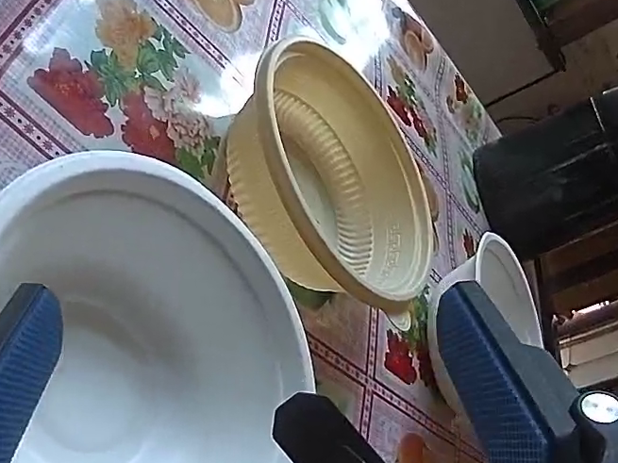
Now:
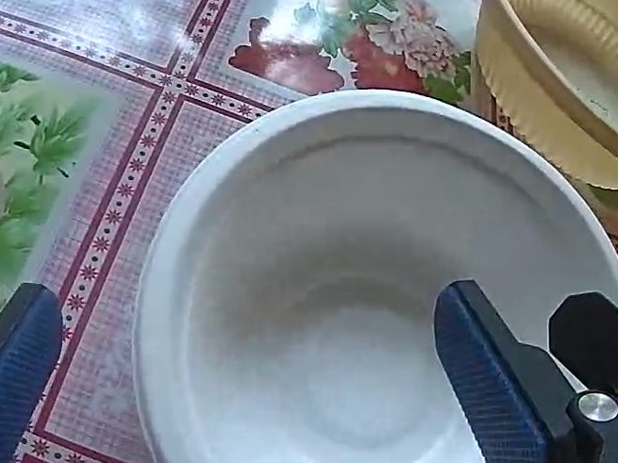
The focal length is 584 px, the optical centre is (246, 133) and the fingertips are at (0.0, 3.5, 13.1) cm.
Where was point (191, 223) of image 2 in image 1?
out of view
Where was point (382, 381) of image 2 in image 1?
[99, 400]
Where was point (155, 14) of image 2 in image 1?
out of view
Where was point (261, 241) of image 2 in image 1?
[36, 260]
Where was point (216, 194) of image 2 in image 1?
[20, 213]
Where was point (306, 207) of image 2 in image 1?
[74, 240]
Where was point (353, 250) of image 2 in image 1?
[95, 282]
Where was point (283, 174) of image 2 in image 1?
[68, 208]
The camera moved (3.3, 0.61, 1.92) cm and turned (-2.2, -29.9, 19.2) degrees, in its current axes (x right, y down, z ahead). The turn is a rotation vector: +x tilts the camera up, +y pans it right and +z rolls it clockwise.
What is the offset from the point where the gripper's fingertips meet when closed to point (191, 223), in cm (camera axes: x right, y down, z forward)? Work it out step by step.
Same point in image 1: out of view, so can't triangulate
Depth by eye ≈ 12.0 cm
Right of the camera = (x - centre x) × depth / focal length = (191 - 246) × 12.0 / 584 = -1.1 cm
Down from the camera = (y - centre y) × depth / focal length = (223 - 133) × 12.0 / 584 = 1.8 cm
From the fingertips = (right, down, depth) - fingertips = (-1.1, 1.8, 12.0) - (0.0, 3.5, 13.1) = (-1.1, -1.7, -1.1) cm
Between the fingers? maybe
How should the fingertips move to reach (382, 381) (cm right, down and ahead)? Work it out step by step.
Same point in image 1: (99, 400)
Lens distortion: too large to triangulate
Depth by eye ≈ 15.1 cm
Right of the camera ≈ 3.8 cm
Down from the camera ≈ 7.0 cm
From the fingertips = (right, down, depth) - fingertips = (3.8, 7.0, 15.1) - (0.0, 3.5, 13.1) = (3.8, 3.5, 2.0) cm
Between the fingers? no
